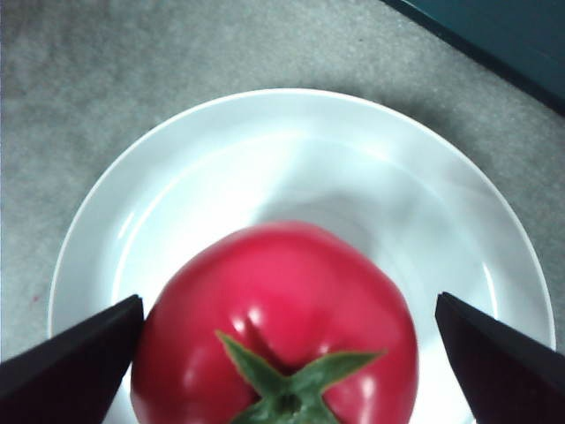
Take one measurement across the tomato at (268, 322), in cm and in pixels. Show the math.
Physical span ≈ 6.9 cm
Edge pixels: (146, 322), (411, 322)
Span in the image = 411 - 146 = 265 px
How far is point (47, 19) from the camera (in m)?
0.177
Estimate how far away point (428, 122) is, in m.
0.153
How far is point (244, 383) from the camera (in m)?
0.087
